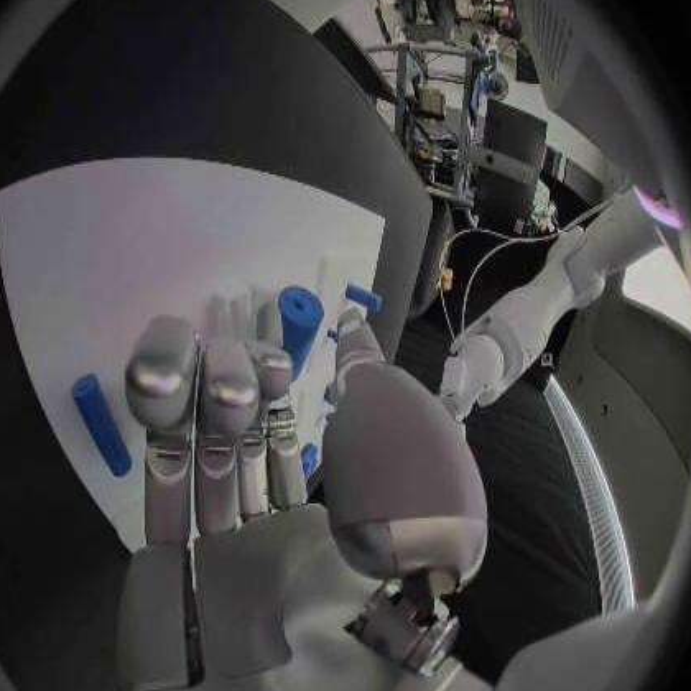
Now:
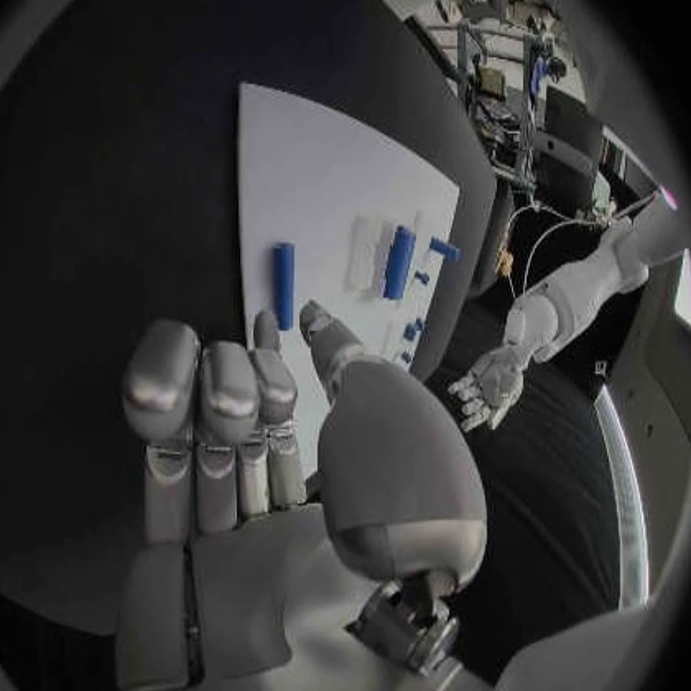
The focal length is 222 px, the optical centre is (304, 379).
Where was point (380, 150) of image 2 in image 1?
[246, 196]
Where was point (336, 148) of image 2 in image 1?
[160, 219]
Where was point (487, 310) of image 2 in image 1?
[433, 324]
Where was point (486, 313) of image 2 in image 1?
[432, 327]
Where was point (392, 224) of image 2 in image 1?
[279, 290]
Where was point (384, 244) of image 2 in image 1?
[270, 318]
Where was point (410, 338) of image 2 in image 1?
[330, 403]
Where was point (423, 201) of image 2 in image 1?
[330, 246]
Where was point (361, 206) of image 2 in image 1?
[219, 284]
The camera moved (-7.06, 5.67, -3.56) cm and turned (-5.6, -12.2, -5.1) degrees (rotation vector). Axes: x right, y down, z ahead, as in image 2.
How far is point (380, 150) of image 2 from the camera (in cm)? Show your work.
Same point in image 1: (246, 196)
Lens distortion: too large to triangulate
Depth ~ 15.0 cm
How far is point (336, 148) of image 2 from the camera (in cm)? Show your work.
Same point in image 1: (160, 219)
Lens distortion: too large to triangulate
Depth ~ 12.8 cm
